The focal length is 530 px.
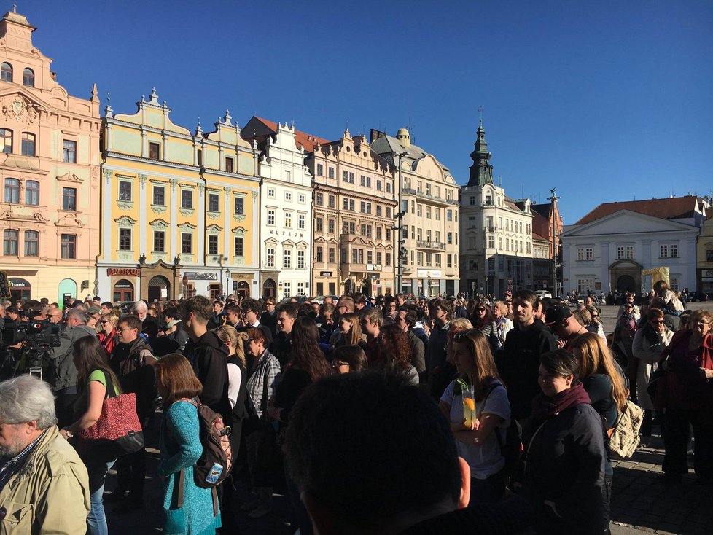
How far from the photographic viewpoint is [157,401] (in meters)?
8.42

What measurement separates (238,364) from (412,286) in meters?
54.4

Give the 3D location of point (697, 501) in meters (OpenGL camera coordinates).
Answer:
(3.58, -2.45, -5.60)

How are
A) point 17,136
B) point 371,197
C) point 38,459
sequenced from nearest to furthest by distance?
point 38,459 → point 17,136 → point 371,197

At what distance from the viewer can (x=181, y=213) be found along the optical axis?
39500mm

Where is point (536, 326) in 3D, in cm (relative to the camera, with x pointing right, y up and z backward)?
(187, -61, -551)

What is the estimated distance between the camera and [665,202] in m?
71.4

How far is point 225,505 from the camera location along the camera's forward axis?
4.63m

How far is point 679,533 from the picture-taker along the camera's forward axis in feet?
15.9

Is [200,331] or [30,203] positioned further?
[30,203]

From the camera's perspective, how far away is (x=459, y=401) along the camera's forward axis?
4.04 meters

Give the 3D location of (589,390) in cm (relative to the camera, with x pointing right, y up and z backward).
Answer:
(187, -99, -429)

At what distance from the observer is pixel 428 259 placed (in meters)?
62.0

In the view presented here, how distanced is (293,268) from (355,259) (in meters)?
7.62

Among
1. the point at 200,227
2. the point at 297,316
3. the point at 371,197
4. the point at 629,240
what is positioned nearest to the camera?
the point at 297,316

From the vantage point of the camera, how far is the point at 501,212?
7338cm

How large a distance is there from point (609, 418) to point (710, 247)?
71.3 meters

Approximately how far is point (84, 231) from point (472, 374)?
119 feet

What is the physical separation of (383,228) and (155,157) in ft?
82.0

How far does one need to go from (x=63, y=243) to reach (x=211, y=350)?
34365 mm

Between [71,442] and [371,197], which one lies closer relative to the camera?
[71,442]

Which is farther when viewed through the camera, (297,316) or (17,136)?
(17,136)

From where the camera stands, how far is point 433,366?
24.0ft
